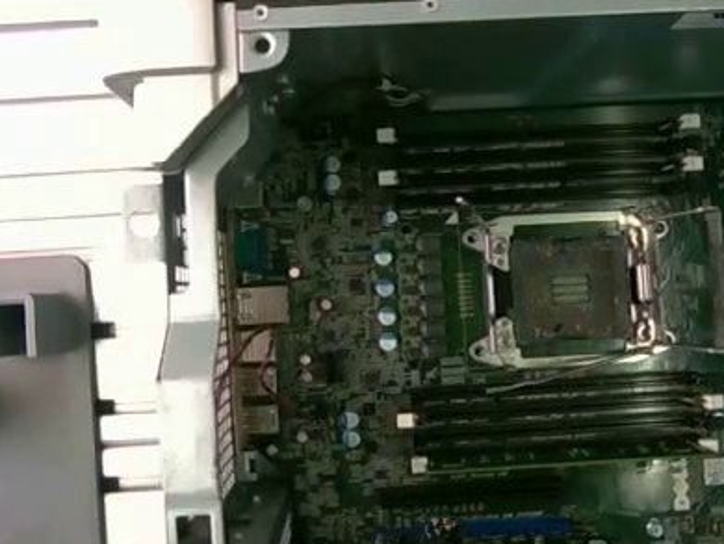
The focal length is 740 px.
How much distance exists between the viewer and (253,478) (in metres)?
0.335

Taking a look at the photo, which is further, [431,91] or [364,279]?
[364,279]

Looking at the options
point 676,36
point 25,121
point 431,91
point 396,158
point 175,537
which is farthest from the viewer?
point 25,121

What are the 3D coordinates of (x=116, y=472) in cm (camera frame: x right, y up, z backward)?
(-12.6, -10.3, -37.8)

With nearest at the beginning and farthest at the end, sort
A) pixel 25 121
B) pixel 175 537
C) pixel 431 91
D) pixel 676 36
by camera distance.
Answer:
pixel 175 537
pixel 676 36
pixel 431 91
pixel 25 121

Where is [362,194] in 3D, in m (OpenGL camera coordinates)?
(0.001, 0.038, -0.364)

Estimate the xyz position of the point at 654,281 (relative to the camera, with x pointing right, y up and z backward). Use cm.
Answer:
(14.3, -0.5, -35.8)

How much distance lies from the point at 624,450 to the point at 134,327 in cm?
25.4

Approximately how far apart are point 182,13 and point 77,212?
0.652 ft

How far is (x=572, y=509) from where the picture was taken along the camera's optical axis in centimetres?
36.1

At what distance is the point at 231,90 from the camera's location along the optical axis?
0.712ft

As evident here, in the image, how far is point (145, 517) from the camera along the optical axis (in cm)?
37.7

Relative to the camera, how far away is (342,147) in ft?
1.197

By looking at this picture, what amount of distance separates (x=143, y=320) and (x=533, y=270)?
0.200 metres

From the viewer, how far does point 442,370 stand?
0.362 metres

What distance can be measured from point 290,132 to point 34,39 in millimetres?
147

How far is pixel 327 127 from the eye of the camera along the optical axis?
0.364 m

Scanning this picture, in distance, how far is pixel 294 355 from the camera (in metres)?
0.360

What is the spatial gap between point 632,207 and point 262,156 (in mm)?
186

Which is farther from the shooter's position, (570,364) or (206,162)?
(570,364)

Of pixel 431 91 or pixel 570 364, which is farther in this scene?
pixel 570 364

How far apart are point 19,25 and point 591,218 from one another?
0.311 m

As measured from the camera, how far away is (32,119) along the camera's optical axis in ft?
1.259
